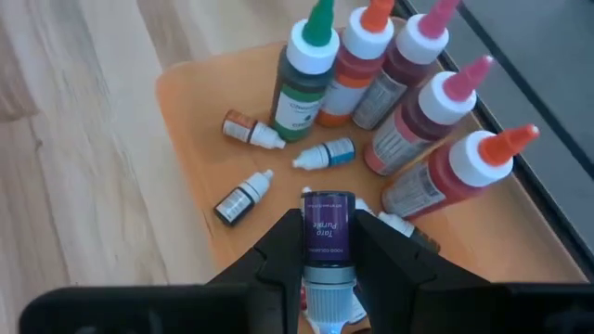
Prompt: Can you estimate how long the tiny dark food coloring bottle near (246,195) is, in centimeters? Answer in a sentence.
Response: I'd say 4.9 cm.

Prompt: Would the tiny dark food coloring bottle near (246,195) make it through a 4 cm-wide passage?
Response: yes

